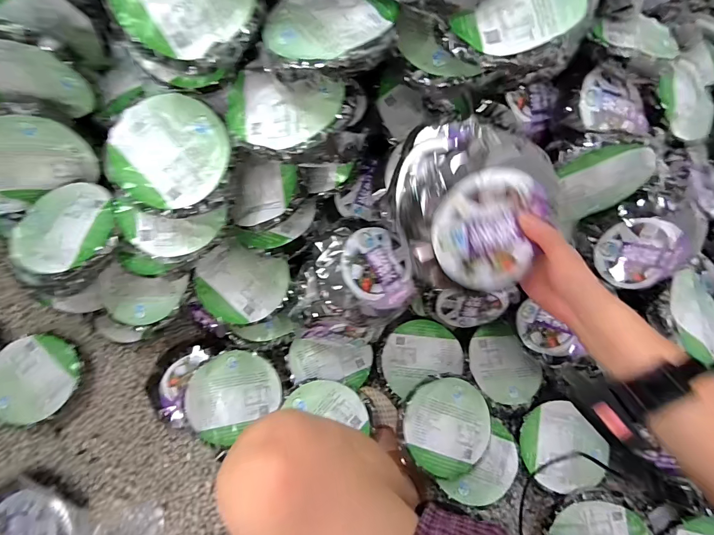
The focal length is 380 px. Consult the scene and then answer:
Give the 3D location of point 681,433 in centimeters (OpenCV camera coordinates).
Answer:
(26.9, 13.8, 31.6)

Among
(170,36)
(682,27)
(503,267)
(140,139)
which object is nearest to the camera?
(503,267)

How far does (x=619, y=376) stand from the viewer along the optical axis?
35.9 cm

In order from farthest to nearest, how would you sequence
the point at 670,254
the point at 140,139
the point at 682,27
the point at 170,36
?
the point at 682,27 → the point at 670,254 → the point at 140,139 → the point at 170,36

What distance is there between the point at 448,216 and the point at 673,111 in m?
0.61

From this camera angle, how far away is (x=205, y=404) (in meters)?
0.64

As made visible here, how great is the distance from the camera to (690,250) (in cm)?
57.8

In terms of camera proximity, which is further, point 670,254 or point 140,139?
point 670,254

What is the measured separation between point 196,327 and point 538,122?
0.71 meters

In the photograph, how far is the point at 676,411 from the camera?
0.32 meters

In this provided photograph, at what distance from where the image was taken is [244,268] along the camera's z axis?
2.154ft

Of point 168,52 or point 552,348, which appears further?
point 552,348

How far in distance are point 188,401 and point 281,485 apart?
38.9 centimetres

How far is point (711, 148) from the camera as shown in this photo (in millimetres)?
822

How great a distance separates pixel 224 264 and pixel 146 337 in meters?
0.23

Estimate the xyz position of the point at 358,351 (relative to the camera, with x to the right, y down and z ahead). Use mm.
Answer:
(3, 158, 720)

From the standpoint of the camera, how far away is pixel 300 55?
41.3 centimetres

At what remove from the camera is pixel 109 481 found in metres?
0.69

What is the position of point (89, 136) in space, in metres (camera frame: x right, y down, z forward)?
(-0.424, -0.207, 0.603)

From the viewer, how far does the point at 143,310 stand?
2.054ft

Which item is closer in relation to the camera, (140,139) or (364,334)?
(140,139)

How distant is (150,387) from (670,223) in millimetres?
905

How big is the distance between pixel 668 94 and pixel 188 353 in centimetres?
99.0
